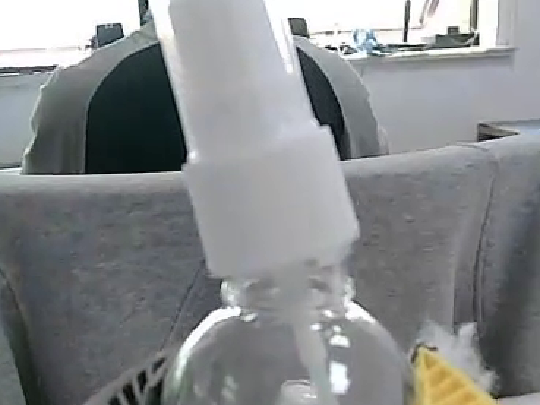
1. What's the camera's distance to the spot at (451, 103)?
100.3 inches
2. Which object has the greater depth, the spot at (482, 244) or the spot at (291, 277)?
the spot at (482, 244)
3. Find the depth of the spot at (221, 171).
4.9 inches
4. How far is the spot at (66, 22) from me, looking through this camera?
88.0 inches
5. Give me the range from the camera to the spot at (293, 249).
4.8 inches
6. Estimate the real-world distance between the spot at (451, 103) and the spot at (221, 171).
100.5 inches
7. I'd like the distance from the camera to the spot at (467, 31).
100.3 inches
